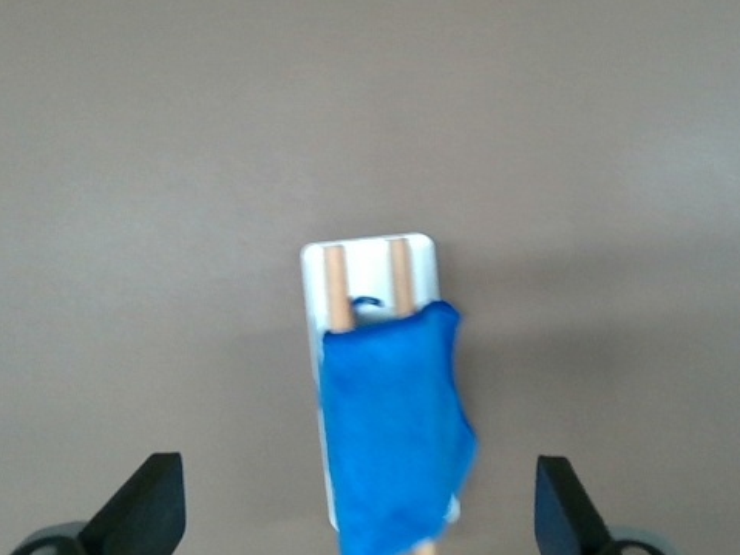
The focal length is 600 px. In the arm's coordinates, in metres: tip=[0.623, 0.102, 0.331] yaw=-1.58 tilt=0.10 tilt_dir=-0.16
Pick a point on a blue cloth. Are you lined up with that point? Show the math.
Blue cloth: at (397, 430)
Spot straight below the gripper: (376, 372)
Offset right in the image ≈ 0.012 m
Offset up in the image ≈ -0.038 m
Image right, in the arm's axes = (cos(yaw), sin(yaw)) = (cos(-1.58), sin(-1.58)) = (-0.009, -1.000)
Image up, in the arm's axes = (-sin(yaw), cos(yaw)) = (1.000, -0.009)
Move = offset right × image right + offset up × image up = 0.012 × (-0.009, -1.000) + (-0.038) × (1.000, -0.009) = (-0.038, -0.012) m
New position = tip + move = (0.623, 0.102) + (-0.038, -0.012) = (0.585, 0.090) m
Distance to move = √((-0.038)² + (-0.012)²) = 0.040 m
Lined up (within 0.02 m)? 0.040 ≥ 0.02, so no
